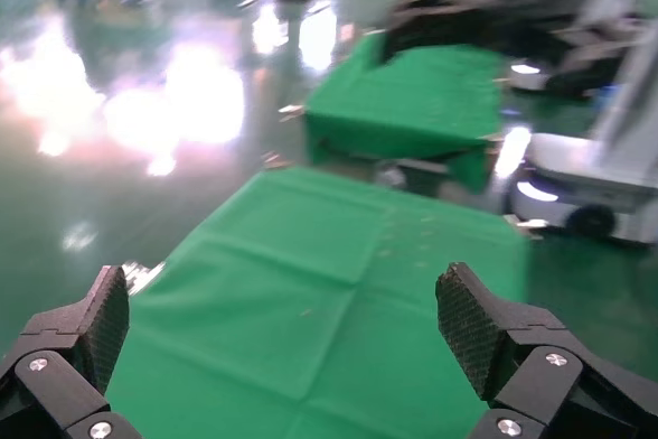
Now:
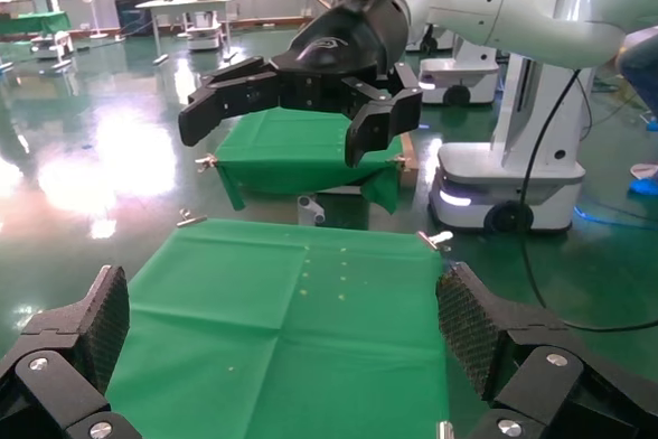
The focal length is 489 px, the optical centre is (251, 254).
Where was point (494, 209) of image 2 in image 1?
[578, 211]
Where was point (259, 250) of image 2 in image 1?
[341, 204]
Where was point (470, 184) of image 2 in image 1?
[556, 179]
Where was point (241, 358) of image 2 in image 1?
[316, 305]
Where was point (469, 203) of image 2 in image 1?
[552, 199]
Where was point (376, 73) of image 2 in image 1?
moved
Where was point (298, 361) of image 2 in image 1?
[373, 317]
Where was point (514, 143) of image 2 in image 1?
[619, 144]
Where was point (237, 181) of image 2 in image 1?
[319, 136]
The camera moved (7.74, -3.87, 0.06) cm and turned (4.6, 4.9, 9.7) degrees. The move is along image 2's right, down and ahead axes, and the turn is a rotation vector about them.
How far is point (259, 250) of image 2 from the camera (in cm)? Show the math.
Match in image 1: (341, 204)
Lens distortion: small
Corrected for the turn = (341, 204) rotated by (-4.6, -4.9, -9.7) degrees = (292, 233)
Parallax in x = 292 - 259 = 33 px
Pixels from centre = 292 - 251 = 41 px
Depth = (focal length · move right - pixels from centre · move ahead) / parallax = (489 · 7.74 - 41 · 0.06) / 33 = (3784.86 - 2.46) / 33 = 3782.4 / 33 = 114.6 cm
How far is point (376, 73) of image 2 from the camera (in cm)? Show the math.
Match in image 1: it moved, so can't triangulate
Estimated depth ≈ 35.8 cm
